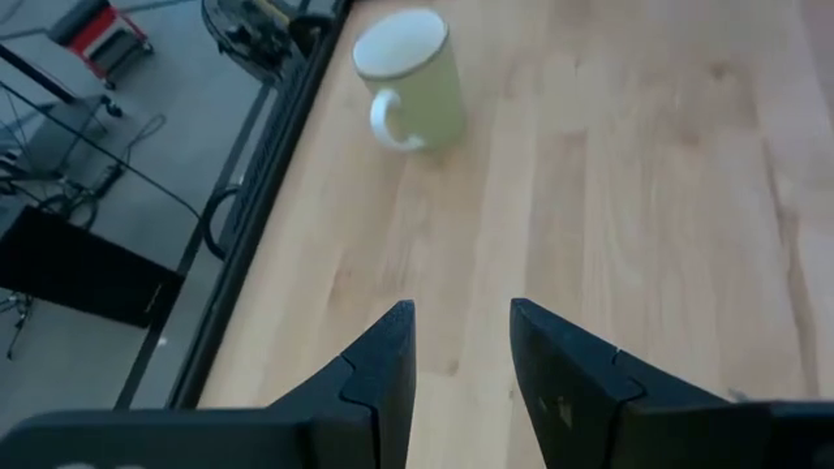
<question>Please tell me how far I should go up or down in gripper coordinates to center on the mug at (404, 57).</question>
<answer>Up: 3.1 inches</answer>
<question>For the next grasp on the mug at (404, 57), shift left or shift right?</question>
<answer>Left</answer>
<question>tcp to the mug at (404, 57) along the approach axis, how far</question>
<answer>11.9 inches</answer>
